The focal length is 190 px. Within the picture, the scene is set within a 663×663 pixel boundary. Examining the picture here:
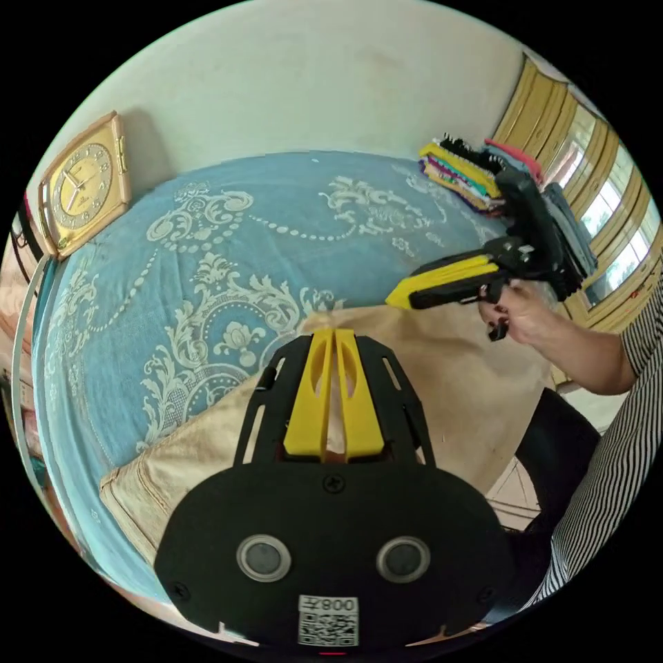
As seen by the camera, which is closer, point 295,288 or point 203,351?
point 203,351

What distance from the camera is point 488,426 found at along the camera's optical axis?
1.174ft

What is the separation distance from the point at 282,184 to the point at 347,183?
13.22 inches

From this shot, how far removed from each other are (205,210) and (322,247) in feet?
1.67

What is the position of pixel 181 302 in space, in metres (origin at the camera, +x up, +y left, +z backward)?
(0.089, 0.380, -0.384)

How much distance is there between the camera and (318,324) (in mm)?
373

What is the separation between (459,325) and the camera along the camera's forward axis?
48.0 cm

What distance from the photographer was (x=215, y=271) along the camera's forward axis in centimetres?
43.9

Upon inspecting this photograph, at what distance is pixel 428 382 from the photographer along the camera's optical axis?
38.5 cm

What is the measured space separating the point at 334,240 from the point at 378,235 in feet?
0.60

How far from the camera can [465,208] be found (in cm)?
107.0

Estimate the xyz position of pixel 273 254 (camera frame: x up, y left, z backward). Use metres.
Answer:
(0.235, 0.174, -0.497)

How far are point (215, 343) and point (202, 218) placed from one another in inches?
20.55

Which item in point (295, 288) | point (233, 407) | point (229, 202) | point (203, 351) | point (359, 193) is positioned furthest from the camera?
point (359, 193)

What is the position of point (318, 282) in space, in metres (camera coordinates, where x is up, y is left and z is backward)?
(0.143, 0.044, -0.484)

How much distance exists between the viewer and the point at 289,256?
1.654 feet

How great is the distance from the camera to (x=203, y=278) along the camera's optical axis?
42.3 centimetres

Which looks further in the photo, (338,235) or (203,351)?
(338,235)

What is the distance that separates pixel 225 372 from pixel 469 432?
541 mm

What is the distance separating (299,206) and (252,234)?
0.24 meters

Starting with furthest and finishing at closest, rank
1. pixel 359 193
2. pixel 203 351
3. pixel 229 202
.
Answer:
pixel 359 193 → pixel 229 202 → pixel 203 351

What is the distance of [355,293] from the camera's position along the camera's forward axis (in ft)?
1.61

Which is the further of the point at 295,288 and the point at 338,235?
the point at 338,235
